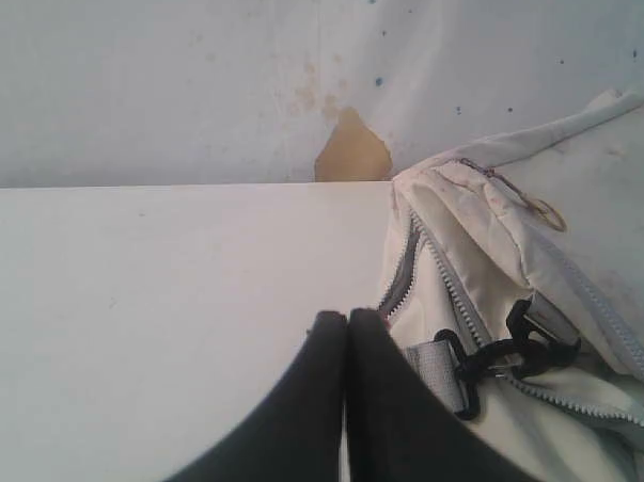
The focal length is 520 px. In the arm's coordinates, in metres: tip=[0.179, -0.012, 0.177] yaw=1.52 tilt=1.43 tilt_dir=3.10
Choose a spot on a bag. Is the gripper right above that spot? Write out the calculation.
Bag: pixel (549, 223)
Where the gripper would land: below the image
Gap right in the image ≈ 0.132 m
Gap up in the image ≈ 0.204 m
Image right, in the arm's axes = (cos(yaw), sin(yaw)) = (cos(1.52), sin(1.52)) = (0.051, 0.999)
Image up, in the arm's axes = (-sin(yaw), cos(yaw)) = (-0.999, 0.051)
Move = gap right · image right + gap up · image up = 0.132 · (0.051, 0.999) + 0.204 · (-0.999, 0.051) = (-0.197, 0.142) m
New position = tip + move = (0.179, -0.012) + (-0.197, 0.142) = (-0.018, 0.130) m
Distance to move = √((-0.197)² + 0.142²) = 0.243 m
Lined up (within 0.02 m)? 0.243 ≥ 0.02, so no
